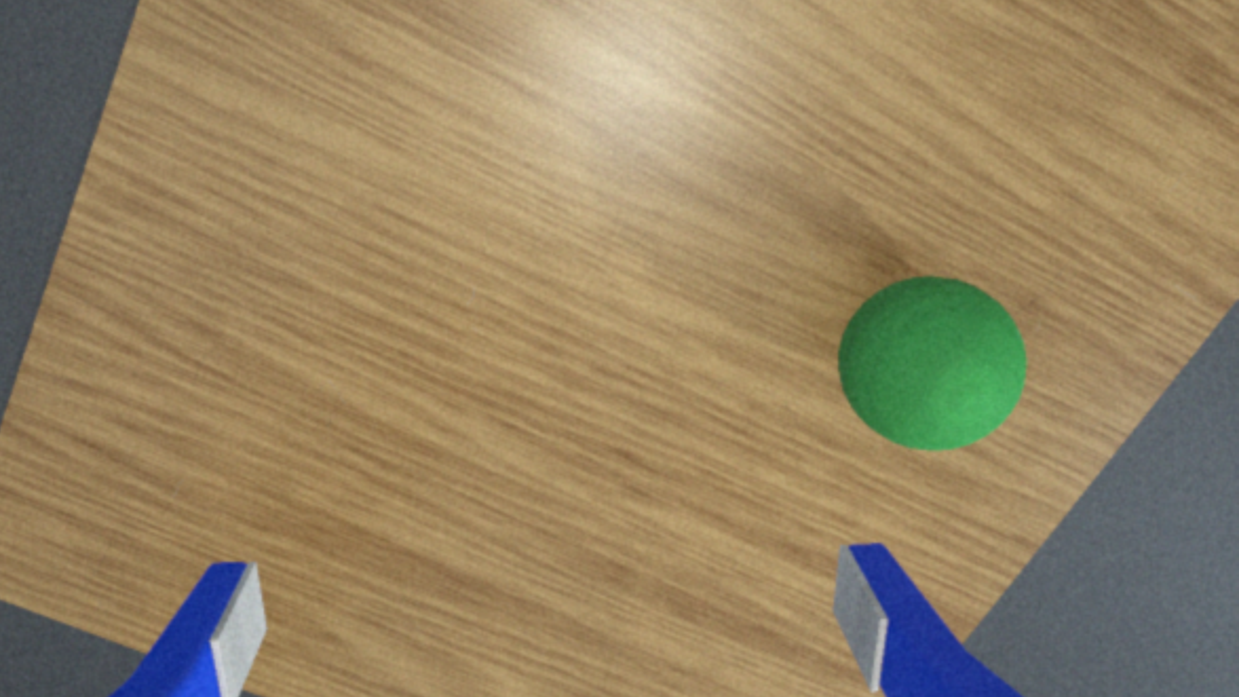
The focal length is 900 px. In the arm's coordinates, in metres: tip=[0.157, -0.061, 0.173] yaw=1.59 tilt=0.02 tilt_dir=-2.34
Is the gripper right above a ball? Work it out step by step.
Ball: pixel (931, 364)
Going straight down, the gripper lands at: (550, 304)
Offset right in the picture ≈ 0.085 m
Offset up in the picture ≈ -0.002 m
Picture right, in the arm's axes = (cos(yaw), sin(yaw)) = (cos(1.59), sin(1.59)) = (-0.019, 1.000)
Picture up, in the arm's axes = (-sin(yaw), cos(yaw)) = (-1.000, -0.019)
Move = offset right * picture right + offset up * picture up = 0.085 * (-0.019, 1.000) + (-0.002) * (-1.000, -0.019) = (0.000, 0.085) m
New position = tip + move = (0.157, -0.061) + (0.000, 0.085) = (0.157, 0.024) m
Length of the move = sqrt(0.000^2 + 0.085^2) = 0.085 m
Lined up (within 0.02 m)? 0.085 >= 0.02, so no
